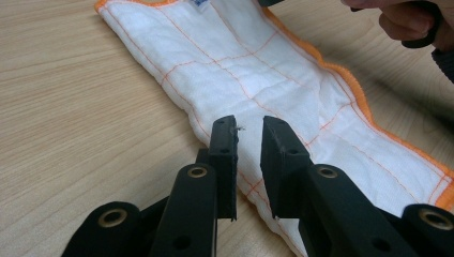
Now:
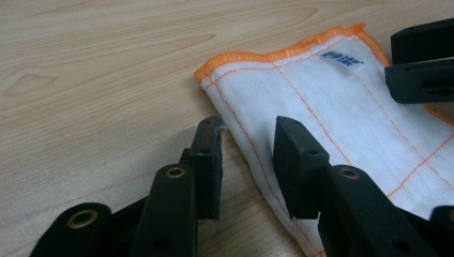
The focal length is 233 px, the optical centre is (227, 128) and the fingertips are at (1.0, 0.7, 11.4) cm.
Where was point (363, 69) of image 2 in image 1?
[209, 7]
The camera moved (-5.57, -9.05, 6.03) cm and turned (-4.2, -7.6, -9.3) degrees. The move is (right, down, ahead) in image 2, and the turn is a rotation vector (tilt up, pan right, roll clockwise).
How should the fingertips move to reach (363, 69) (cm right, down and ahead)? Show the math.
In image 1: (209, 7)
Lens distortion: small
Without the rotation = (209, 7) rotated by (4.2, 7.6, 9.3) degrees = (262, -15)
Shift in x = 262 - 363 = -101 px
Pixels from centre = 262 - 227 = 35 px
Depth = (focal length × move right - pixels from centre × move ahead) / shift = (233 × (-5.57) - 35 × 6.03) / (-101) = (-1297.81 - 211.05) / (-101) = -1508.86 / (-101) = 14.9 cm
Right of the camera ≈ 8.8 cm
Down from the camera ≈ -3.9 cm
Offset = (right, down, depth) - fingertips = (8.8, -3.9, 14.9) - (1.0, 0.7, 11.4) = (7.8, -4.6, 3.5) cm
Between the fingers? no
